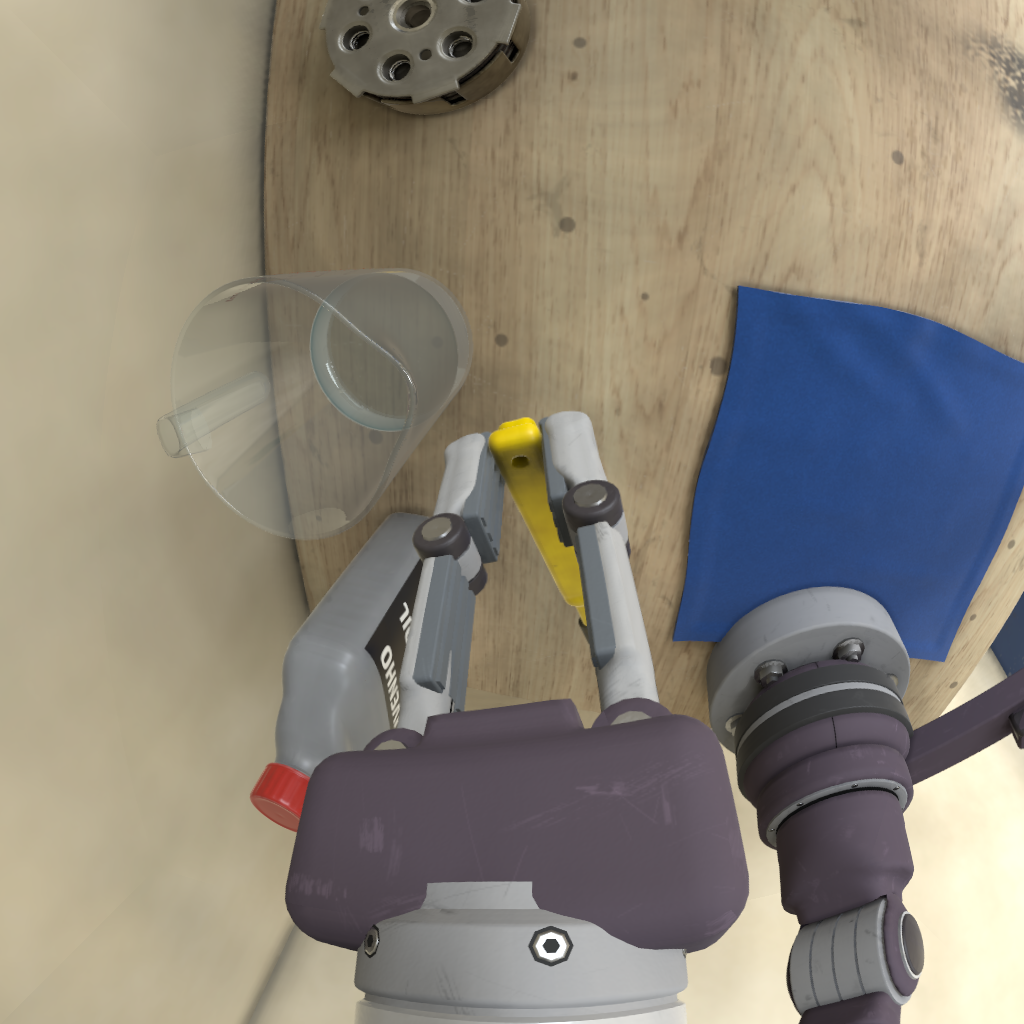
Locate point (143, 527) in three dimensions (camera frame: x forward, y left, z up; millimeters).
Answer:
(257, 217, -9)

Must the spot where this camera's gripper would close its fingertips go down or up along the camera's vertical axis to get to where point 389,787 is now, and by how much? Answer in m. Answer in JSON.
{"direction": "down", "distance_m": 0.040}

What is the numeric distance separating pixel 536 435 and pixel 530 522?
37 millimetres

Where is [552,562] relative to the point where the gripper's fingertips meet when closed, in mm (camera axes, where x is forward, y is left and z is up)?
(51, -11, -25)

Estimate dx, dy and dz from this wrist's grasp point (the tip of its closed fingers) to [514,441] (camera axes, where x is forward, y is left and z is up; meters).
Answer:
(-0.001, 0.002, 0.010)

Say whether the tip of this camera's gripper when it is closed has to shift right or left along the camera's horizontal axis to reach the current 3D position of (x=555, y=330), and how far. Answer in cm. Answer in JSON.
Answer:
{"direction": "right", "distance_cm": 2.4}

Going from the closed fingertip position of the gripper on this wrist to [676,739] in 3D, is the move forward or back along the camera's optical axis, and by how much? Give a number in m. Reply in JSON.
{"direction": "back", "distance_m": 0.078}

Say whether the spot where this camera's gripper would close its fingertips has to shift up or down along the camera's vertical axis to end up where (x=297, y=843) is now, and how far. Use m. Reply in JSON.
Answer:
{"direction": "down", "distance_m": 0.049}

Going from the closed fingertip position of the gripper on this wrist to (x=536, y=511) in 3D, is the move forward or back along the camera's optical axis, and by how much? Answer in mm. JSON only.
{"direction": "forward", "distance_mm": 24}

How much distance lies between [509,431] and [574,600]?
0.10m

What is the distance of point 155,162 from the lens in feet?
0.64

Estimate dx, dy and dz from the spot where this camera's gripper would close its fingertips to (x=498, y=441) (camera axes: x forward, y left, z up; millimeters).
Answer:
(0, 6, 10)

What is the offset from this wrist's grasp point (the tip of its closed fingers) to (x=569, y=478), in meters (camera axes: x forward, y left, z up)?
(-0.019, -0.010, 0.000)

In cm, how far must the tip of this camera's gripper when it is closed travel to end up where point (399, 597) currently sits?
20.2

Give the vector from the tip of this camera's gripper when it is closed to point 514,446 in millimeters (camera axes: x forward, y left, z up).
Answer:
(0, 2, 9)

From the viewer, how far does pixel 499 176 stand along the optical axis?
261 millimetres

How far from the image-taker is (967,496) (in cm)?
27.8

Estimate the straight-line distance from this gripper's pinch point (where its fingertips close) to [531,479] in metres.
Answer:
0.01

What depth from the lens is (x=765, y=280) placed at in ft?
0.85
